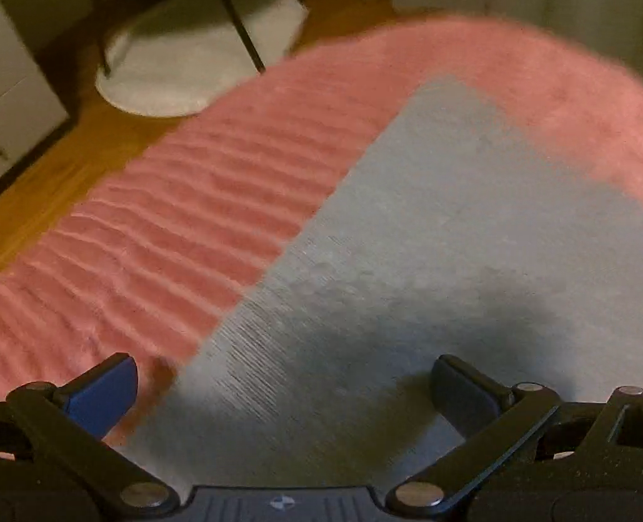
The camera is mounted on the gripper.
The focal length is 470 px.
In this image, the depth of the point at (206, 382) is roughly 14.2 centimeters.
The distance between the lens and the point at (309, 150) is 18.8 centimeters.
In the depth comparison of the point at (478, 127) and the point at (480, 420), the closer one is the point at (480, 420).
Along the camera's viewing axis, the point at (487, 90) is 20.2 centimeters out.
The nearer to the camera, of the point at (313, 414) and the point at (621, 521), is the point at (621, 521).
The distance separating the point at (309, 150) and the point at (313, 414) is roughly 10.5 centimeters.
